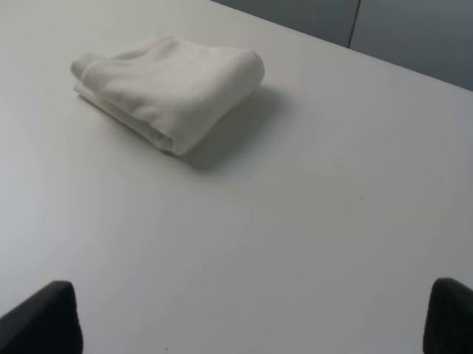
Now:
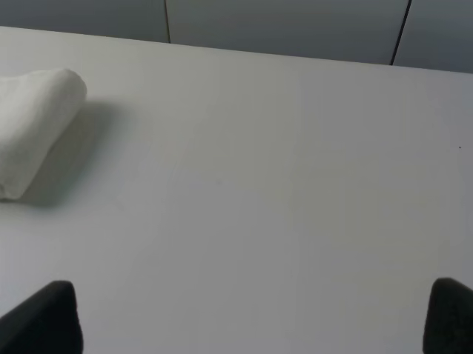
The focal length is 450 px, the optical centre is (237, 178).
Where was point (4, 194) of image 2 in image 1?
[171, 148]
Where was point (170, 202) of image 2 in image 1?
[311, 201]
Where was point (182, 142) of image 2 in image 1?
[338, 147]
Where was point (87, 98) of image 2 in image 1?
[262, 83]
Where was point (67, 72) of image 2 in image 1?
[253, 54]
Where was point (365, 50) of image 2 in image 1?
out of view
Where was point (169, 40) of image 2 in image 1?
[349, 46]
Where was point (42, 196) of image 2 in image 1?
[200, 159]
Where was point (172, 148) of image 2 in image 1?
[327, 150]
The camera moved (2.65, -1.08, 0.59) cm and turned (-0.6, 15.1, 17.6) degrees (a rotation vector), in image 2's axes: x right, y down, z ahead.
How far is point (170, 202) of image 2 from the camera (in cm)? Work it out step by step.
In image 1: (311, 201)
Lens distortion: small
Corrected for the turn = (311, 201) rotated by (0.6, -15.1, -17.6) degrees = (196, 191)
Disparity in x = 196 - 170 = 26 px
Pixels from centre = 196 - 237 = -41 px
Depth = (focal length × move right - pixels from centre × move ahead) / disparity = (450 × 2.65 - (-41) × 0.59) / 26 = (1192.5 - (-24.19)) / 26 = 1216.69 / 26 = 46.8 cm
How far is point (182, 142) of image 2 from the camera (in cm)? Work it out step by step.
In image 1: (338, 147)
Lens distortion: small
Corrected for the turn = (338, 147) rotated by (0.6, -15.1, -17.6) degrees = (205, 132)
Disparity in x = 205 - 182 = 23 px
Pixels from centre = 205 - 237 = -32 px
Depth = (focal length × move right - pixels from centre × move ahead) / disparity = (450 × 2.65 - (-32) × 0.59) / 23 = (1192.5 - (-18.88)) / 23 = 1211.38 / 23 = 52.7 cm
